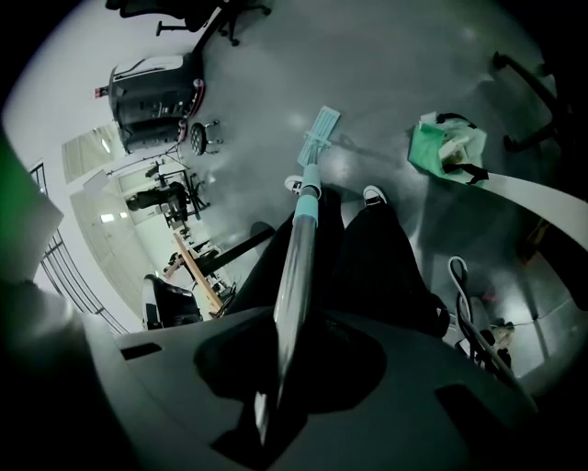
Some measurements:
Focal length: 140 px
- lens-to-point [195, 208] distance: 97 inches
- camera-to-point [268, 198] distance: 45 inches
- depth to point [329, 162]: 28 inches
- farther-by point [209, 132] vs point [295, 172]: 14 inches
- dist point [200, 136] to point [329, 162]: 49 inches
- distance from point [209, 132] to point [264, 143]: 38 inches
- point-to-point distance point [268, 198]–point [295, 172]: 14 inches
